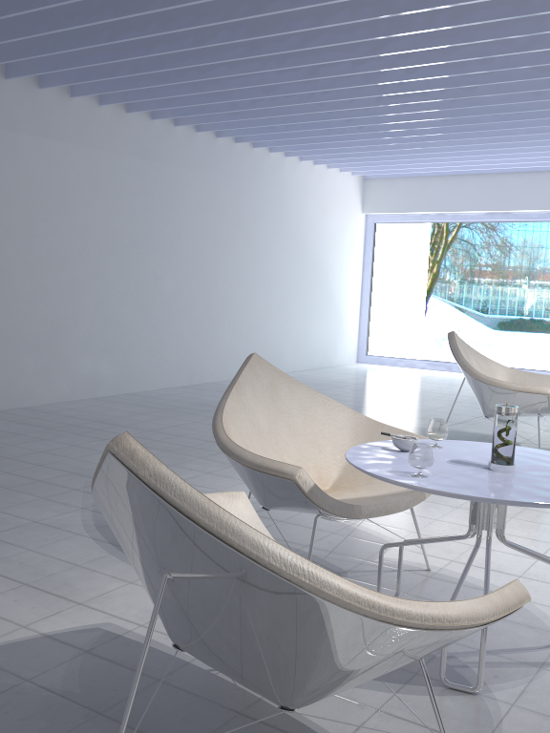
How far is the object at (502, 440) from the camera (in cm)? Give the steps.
Edge pixels: (507, 404), (500, 468)
Actual span ≈ 18.4 cm
Span in the image = √((507 − 500)² + (468 − 404)²) = 64 px
Focal length ≈ 850 px
Distance = focal length × actual span / span in the image = 850 × 18.4 / 64 = 244.4 cm
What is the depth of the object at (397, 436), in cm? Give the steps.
Edge pixels: (380, 433), (415, 439)
Actual span ≈ 11.0 cm
Span in the image = √((415 − 380)² + (439 − 433)²) = 36 px
Distance = focal length × actual span / span in the image = 850 × 11.0 / 36 = 259.7 cm
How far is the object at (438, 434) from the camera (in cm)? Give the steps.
Edge pixels: (437, 418), (437, 446)
Actual span ≈ 9.3 cm
Span in the image = 446 − 418 = 28 px
Distance = focal length × actual span / span in the image = 850 × 9.3 / 28 = 282.3 cm
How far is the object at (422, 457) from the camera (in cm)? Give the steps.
Edge pixels: (420, 441), (420, 476)
Actual span ≈ 9.6 cm
Span in the image = 476 − 441 = 35 px
Distance = focal length × actual span / span in the image = 850 × 9.6 / 35 = 233.1 cm
